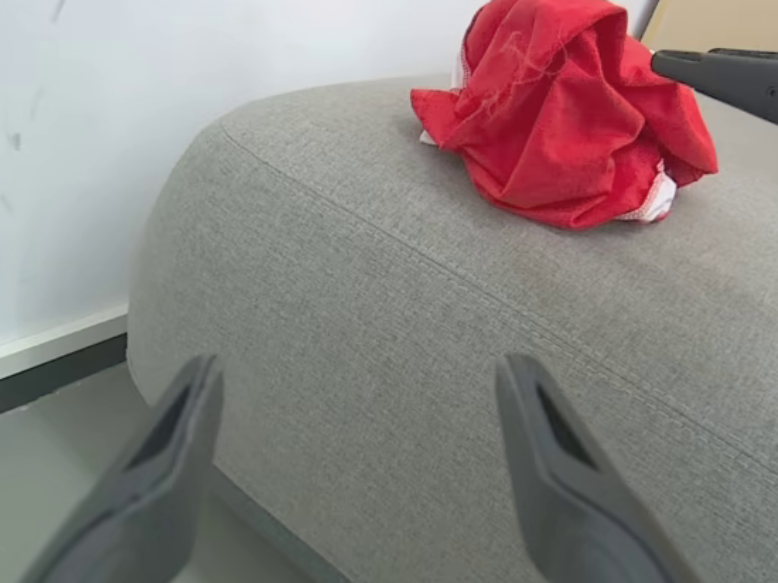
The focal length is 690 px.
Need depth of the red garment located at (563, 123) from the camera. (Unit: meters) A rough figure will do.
0.37 m

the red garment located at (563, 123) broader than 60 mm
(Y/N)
Y

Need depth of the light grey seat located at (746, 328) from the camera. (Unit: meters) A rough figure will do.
0.36 m

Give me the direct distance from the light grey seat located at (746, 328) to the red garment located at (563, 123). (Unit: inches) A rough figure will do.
6 in

